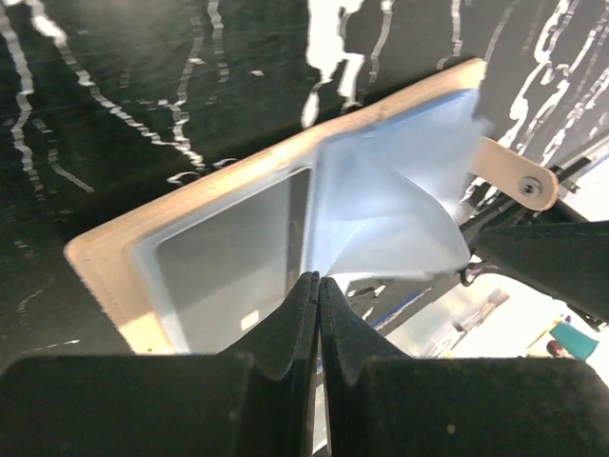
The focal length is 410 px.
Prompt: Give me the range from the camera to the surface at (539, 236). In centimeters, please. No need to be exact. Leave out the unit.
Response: 14

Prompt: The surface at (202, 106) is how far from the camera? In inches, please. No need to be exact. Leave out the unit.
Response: 4

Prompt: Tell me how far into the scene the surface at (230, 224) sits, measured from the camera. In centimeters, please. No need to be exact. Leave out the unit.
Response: 13

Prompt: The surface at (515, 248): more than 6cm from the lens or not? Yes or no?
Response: Yes

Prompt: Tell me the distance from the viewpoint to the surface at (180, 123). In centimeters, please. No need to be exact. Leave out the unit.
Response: 10

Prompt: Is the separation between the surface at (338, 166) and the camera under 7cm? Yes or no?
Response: No

